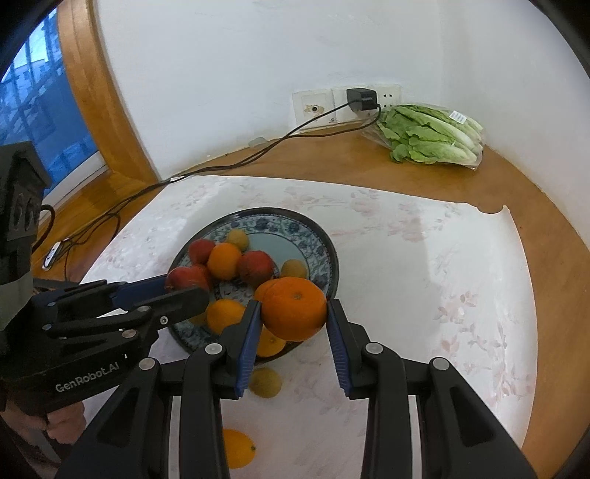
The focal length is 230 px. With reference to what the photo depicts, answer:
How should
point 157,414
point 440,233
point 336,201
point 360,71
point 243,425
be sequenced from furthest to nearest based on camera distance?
point 360,71 > point 336,201 > point 440,233 > point 243,425 > point 157,414

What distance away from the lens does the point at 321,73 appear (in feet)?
1.22

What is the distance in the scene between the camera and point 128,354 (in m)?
0.07

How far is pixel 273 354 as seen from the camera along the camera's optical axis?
14.6 cm

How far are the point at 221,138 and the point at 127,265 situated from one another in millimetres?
317

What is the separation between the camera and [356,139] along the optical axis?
1.299 ft

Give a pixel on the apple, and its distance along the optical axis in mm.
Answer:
(187,277), 143 mm

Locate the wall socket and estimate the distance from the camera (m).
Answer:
(340, 97), 0.410 m

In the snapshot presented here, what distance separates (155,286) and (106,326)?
7.2 cm

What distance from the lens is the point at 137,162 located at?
0.38 meters

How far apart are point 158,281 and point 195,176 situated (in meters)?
0.32

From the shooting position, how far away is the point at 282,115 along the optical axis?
1.389 feet

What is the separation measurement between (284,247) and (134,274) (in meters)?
0.21

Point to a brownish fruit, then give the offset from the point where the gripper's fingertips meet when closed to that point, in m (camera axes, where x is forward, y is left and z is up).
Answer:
[264, 382], offset (0.009, 0.021, -0.057)

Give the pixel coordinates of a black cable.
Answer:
(221,165)

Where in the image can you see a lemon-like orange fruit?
[238,448]

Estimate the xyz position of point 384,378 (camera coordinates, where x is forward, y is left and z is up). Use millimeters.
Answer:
(60, -29, -42)

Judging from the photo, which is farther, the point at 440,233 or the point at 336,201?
the point at 336,201

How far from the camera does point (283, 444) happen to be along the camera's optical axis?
120 mm

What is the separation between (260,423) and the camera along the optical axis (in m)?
0.13

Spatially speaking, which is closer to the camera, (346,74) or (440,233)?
(440,233)

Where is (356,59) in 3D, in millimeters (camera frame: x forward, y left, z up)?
(355, -139, 415)
